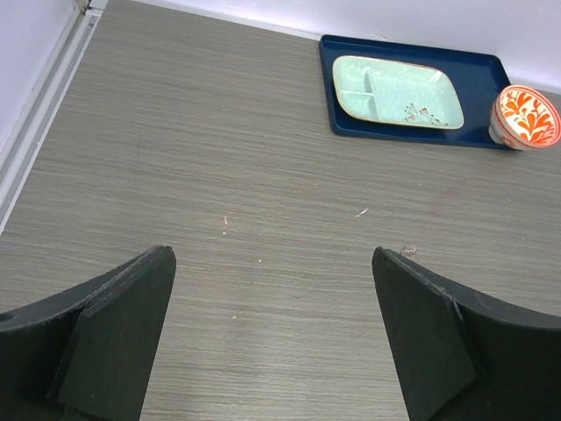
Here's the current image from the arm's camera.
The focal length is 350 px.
- Say the depth of the point at <451, 165>. Use centimeters. Digits only.
= 54.0
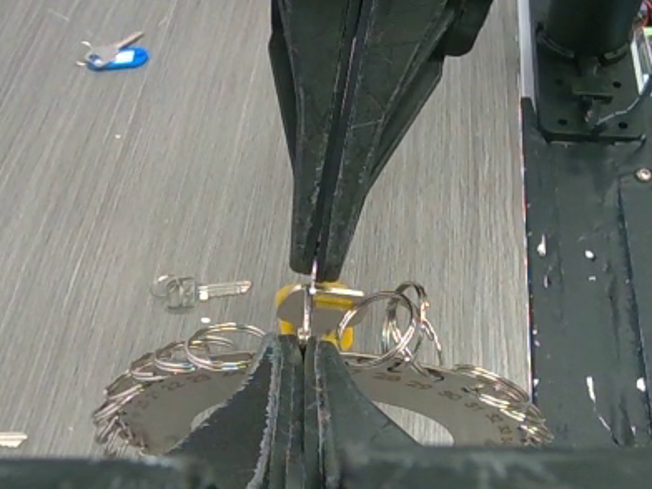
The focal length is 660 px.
- Say the depth of the point at <378, 416>. Use centimeters. Digits only.
= 9.5
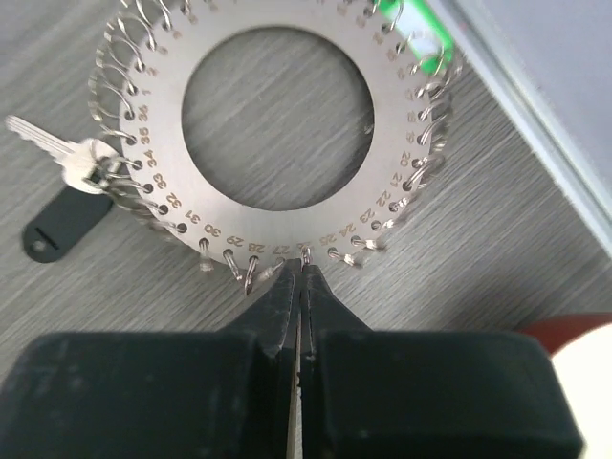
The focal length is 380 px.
- Say the depth of the point at <335, 162>. Use centimeters. Digits only.
= 18.6
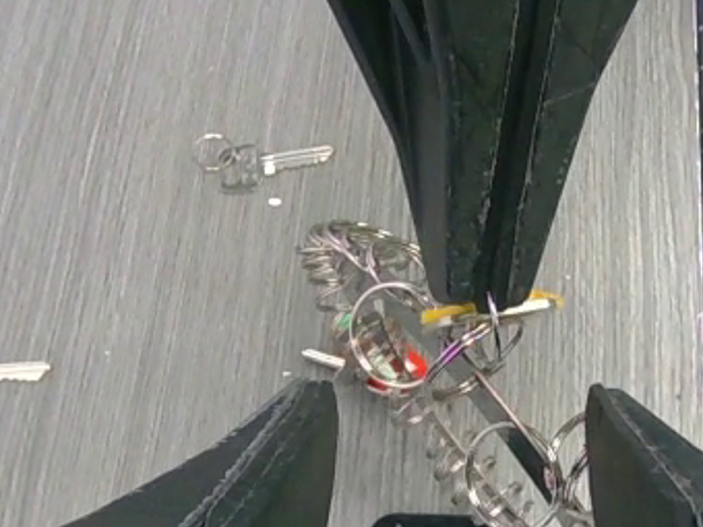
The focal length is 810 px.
- Say the depth of the point at <627, 11>. Use centimeters. Digits only.
= 9.8
